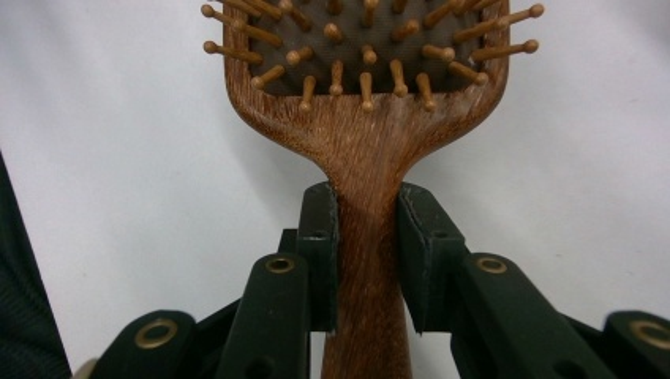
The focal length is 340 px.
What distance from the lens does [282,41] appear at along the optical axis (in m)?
0.082

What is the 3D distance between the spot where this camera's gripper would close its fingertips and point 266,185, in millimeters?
47

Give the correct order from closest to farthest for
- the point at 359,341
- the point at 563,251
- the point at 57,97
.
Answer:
the point at 359,341
the point at 563,251
the point at 57,97

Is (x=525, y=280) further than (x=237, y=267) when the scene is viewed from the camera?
No

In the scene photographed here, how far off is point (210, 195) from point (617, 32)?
0.192m

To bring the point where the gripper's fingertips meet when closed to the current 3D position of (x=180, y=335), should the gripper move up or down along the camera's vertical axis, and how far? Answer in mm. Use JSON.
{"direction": "down", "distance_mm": 16}

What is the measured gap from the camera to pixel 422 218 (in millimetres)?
74

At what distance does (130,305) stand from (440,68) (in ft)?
0.445

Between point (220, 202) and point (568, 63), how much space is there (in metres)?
0.161

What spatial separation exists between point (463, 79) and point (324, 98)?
0.033m

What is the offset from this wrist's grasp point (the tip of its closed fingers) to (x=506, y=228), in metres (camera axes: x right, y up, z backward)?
(0.058, -0.009, -0.020)

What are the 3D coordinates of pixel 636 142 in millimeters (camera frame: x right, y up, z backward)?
(123, 19, -139)

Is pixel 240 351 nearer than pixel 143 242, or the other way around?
pixel 240 351

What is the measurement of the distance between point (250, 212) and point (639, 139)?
0.161 metres

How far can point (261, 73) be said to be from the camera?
8.5 centimetres

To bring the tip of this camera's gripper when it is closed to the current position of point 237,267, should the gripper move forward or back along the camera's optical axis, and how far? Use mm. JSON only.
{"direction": "forward", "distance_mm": 20}

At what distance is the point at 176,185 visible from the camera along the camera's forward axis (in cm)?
14.2

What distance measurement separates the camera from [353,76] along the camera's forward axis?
0.083 metres

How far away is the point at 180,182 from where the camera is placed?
0.142m

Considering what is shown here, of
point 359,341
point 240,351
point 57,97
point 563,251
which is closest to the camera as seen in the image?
point 240,351

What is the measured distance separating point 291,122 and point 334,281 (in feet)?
0.130

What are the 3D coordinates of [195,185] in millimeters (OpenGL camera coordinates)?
(-57, 1, -142)

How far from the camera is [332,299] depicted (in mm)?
70

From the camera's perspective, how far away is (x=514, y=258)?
12.9 cm

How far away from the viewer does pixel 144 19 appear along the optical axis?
0.165 metres

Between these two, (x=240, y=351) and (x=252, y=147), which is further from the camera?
(x=252, y=147)

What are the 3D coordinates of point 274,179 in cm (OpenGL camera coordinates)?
(-2.5, 0.4, -14.1)
